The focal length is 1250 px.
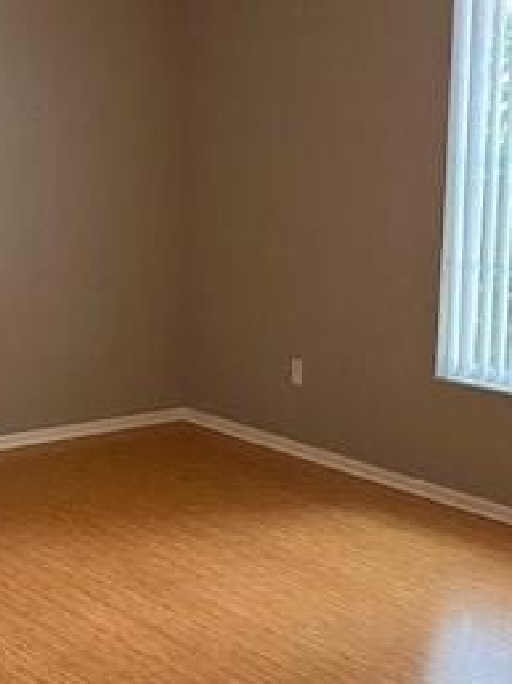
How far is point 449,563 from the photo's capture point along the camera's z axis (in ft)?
13.9

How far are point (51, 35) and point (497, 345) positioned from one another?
241 cm

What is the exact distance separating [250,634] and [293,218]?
234cm

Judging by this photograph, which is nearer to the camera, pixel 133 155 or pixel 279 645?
pixel 279 645

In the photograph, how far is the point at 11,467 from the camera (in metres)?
5.39

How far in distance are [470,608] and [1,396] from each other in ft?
8.63

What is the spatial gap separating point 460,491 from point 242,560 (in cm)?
106

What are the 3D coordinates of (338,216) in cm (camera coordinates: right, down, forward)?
(34, -52, 528)

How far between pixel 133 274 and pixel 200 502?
1499 mm

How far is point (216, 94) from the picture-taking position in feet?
19.2

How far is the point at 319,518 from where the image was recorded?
4.72m

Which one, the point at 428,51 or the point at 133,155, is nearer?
the point at 428,51

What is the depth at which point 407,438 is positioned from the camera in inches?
200

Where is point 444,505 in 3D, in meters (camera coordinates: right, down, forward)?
(0.74, 0.64, 4.89)

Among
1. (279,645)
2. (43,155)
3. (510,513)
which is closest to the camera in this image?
(279,645)

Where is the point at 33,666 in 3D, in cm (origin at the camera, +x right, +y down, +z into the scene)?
(-61, 89, 338)

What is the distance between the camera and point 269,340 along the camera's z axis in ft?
18.7

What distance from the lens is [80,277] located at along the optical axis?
229 inches

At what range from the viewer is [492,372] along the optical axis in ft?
15.4

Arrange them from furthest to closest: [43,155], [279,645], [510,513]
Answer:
[43,155] → [510,513] → [279,645]

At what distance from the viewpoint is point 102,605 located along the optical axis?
3.83 metres

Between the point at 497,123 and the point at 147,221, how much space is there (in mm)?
2016

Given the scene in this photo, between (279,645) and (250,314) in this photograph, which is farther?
(250,314)
